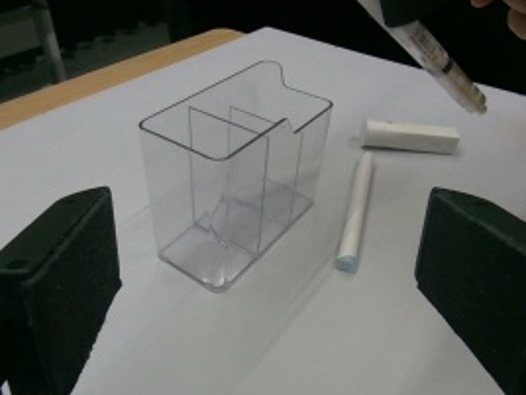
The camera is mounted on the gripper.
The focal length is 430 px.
(1) The organizer at pixel (220, 211) width? Round it.
Solution: 6in
(2) Tell me the distance between the camera and the slim white stick at pixel (352, 234).
A. 12in
B. 6in
C. 25in
D. 3in
Solution: A.
